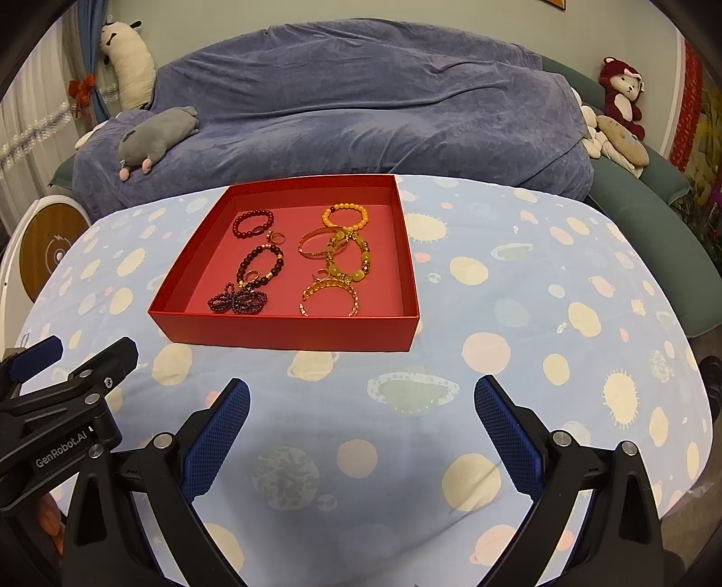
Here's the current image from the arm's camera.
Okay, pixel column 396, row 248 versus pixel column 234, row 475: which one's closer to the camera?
pixel column 234, row 475
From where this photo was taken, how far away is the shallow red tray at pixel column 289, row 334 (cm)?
21.6
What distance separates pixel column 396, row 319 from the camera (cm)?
19.8
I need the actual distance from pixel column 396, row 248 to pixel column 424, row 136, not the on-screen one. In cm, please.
67.8
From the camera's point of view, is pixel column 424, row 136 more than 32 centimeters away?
yes
